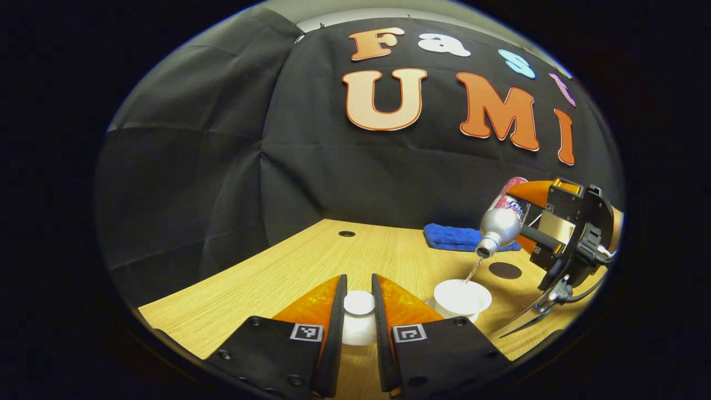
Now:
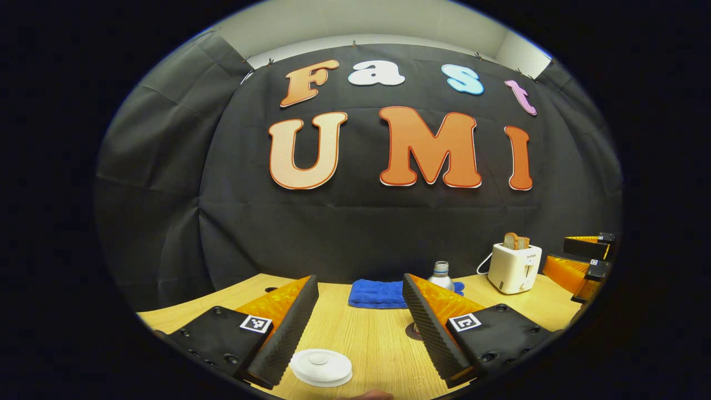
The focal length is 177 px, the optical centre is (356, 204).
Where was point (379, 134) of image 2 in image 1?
[456, 93]
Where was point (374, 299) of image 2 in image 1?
[454, 240]
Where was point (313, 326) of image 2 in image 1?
[406, 265]
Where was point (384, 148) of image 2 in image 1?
[462, 104]
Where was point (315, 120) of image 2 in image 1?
[395, 73]
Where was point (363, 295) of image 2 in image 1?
[442, 236]
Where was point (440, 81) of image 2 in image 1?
[500, 61]
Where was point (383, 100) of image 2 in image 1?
[455, 67]
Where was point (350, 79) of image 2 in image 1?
[420, 45]
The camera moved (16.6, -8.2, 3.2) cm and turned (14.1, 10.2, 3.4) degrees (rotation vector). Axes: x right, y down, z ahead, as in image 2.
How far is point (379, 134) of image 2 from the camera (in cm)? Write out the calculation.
In image 1: (456, 93)
Lens distortion: too large to triangulate
Depth by eye ≈ 56.3 cm
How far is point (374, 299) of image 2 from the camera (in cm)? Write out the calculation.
In image 1: (454, 240)
Lens distortion: too large to triangulate
Depth by eye ≈ 43.9 cm
